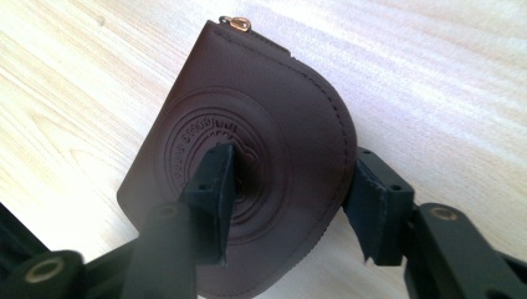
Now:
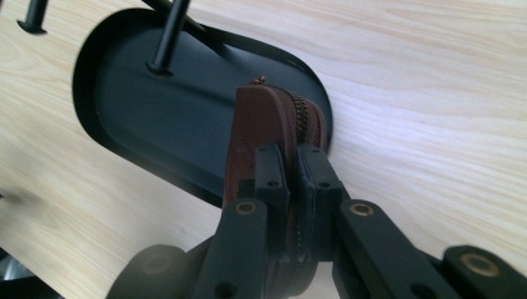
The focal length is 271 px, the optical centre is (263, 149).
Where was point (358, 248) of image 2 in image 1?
on the gripper
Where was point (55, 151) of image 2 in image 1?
out of view
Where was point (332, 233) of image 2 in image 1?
on the gripper
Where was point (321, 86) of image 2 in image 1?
out of view
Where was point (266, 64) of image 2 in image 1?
out of view
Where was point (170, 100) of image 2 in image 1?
out of view
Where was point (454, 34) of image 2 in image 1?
out of view
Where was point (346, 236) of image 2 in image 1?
on the gripper
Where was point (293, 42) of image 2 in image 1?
out of view
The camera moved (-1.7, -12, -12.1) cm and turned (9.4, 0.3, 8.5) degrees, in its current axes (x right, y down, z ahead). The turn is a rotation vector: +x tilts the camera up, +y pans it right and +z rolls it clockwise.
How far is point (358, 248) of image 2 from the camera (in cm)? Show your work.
Match in image 1: it moves with the camera, so can't triangulate
Depth: about 6.0 cm
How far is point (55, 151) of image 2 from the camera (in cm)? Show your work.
Match in image 1: out of view, so can't triangulate
Depth: about 34.6 cm
